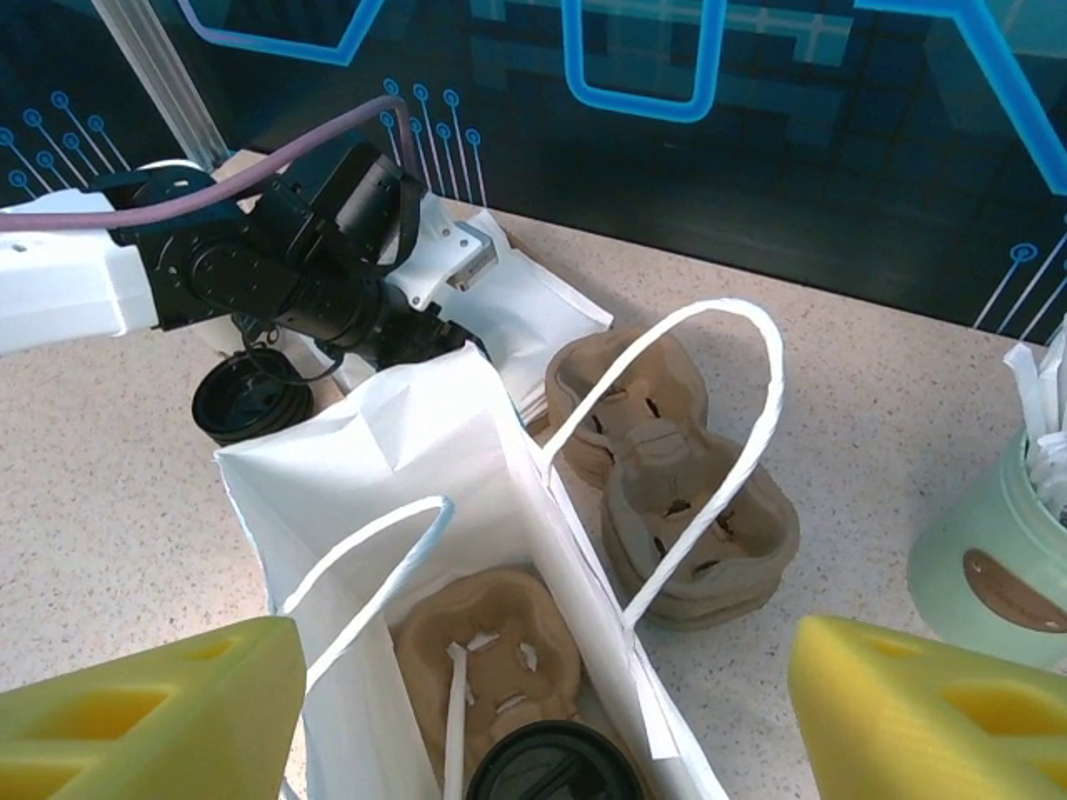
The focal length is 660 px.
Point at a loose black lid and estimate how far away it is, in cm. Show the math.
Location: (250, 397)
Edges: (192, 417), (299, 374)
Size in the image = √((299 - 192)² + (417 - 374)²) = 115 px
Physical size ≈ 9.3 cm
Distance = focal length · physical size / size in the image = 660 · 9.3 / 115 = 53.4 cm
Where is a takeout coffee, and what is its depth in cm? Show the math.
Location: (559, 770)
Edges: (482, 760), (627, 760)
Size in the image = 627 - 482 = 145 px
Physical size ≈ 7.3 cm
Distance = focal length · physical size / size in the image = 660 · 7.3 / 145 = 33.2 cm
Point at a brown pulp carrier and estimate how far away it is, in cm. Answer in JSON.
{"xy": [492, 642], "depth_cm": 45.3}
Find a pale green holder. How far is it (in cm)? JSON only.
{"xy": [1001, 559], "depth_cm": 35.1}
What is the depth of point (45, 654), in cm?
48.6
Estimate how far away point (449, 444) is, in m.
0.307
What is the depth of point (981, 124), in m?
0.453
